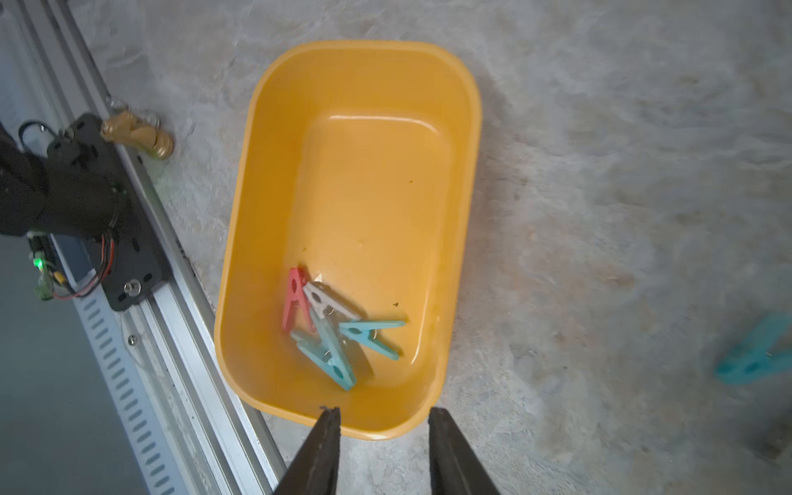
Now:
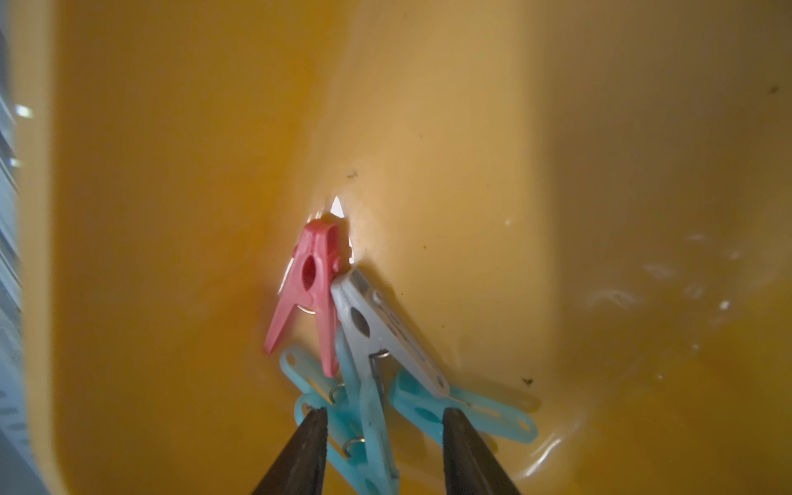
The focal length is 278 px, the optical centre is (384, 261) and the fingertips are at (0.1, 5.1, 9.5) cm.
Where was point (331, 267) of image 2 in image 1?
[302, 281]
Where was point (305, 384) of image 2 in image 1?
[300, 338]
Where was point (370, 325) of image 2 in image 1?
[320, 297]
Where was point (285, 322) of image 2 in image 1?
[289, 311]
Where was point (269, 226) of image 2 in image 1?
[277, 274]
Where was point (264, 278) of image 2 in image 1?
[278, 296]
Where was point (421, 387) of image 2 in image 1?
[349, 319]
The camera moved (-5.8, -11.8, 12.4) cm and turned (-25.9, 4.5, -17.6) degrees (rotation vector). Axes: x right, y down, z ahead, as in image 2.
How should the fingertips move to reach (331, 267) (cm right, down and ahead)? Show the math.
In image 1: (302, 281)
Lens distortion: small
Corrected for the turn = (302, 281) rotated by (25.9, -4.5, 17.6) degrees = (287, 116)
Parallax in y = 116 - 267 = -151 px
Pixels from centre = 116 - 261 = -145 px
Depth = (focal length * move down - pixels from centre * move ahead) / parallax = (278 * (-11.8) - (-145) * 12.4) / (-151) = (-3280.4 - (-1798)) / (-151) = -1482.4 / (-151) = 9.8 cm
Right of the camera = (x - centre x) * depth / focal length = (331 - 384) * 9.8 / 278 = -1.9 cm
Down from the camera = (y - centre y) * depth / focal length = (267 - 261) * 9.8 / 278 = 0.2 cm
Offset = (right, down, depth) - fingertips = (-1.9, 0.2, 9.8) - (0.1, 5.1, 9.5) = (-2.0, -4.9, 0.3) cm
Would the fingertips close on that exact spot? no
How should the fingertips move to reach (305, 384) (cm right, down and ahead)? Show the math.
In image 1: (300, 338)
Lens distortion: small
Corrected for the turn = (300, 338) rotated by (25.9, -4.5, 17.6) degrees = (275, 179)
Parallax in y = 179 - 384 = -205 px
Pixels from centre = 179 - 261 = -82 px
Depth = (focal length * move down - pixels from centre * move ahead) / parallax = (278 * (-11.8) - (-82) * 12.4) / (-205) = (-3280.4 - (-1016.8)) / (-205) = -2263.6 / (-205) = 11.0 cm
Right of the camera ~ -3.1 cm
Down from the camera ~ 4.5 cm
Offset = (right, down, depth) - fingertips = (-3.1, 4.5, 11.0) - (0.1, 5.1, 9.5) = (-3.2, -0.6, 1.5) cm
Would the fingertips close on that exact spot? no
